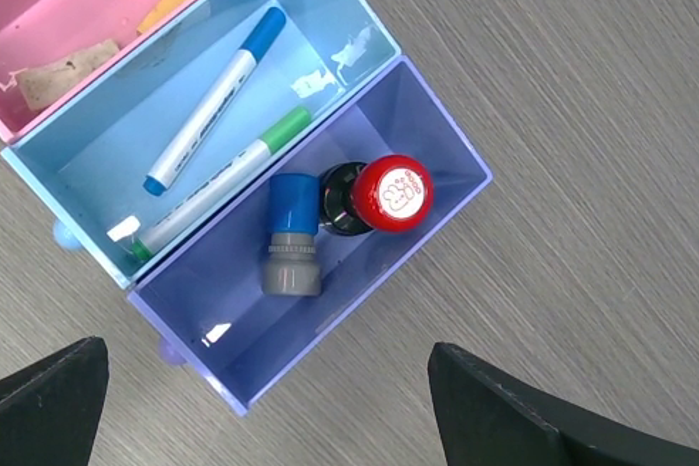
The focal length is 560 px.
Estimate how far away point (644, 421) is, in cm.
37.8
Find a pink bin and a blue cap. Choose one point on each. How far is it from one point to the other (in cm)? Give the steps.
Pink bin: at (41, 2), depth ~ 28.8 cm
Blue cap: at (291, 193), depth ~ 29.1 cm
Difference in the image plane ~ 16.5 cm
Depth difference = 29.1 - 28.8 = 0.3 cm
Straight-line distance = sqrt(difference in the image plane**2 + depth difference**2) = sqrt(16.5**2 + 0.3**2) = 16.5 cm
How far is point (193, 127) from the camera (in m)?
0.294
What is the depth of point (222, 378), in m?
0.259
